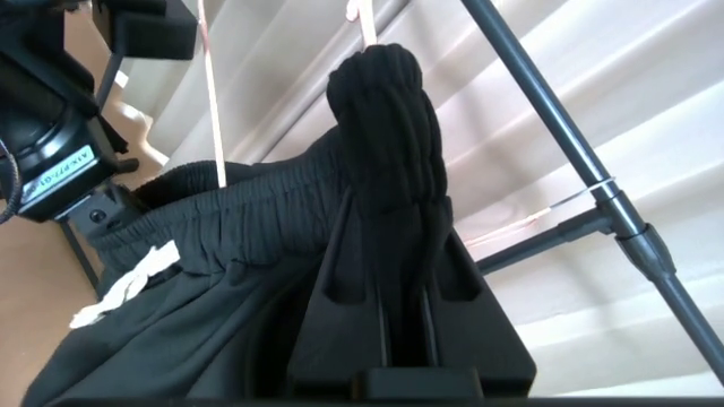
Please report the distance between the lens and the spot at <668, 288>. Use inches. 15.9 inches
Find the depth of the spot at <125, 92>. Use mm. 1317 millimetres
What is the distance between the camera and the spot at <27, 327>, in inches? 36.5 inches
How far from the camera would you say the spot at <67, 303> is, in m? 1.003 metres
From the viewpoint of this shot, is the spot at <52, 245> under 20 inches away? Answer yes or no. no
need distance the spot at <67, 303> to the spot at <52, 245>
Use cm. 17.8 centimetres
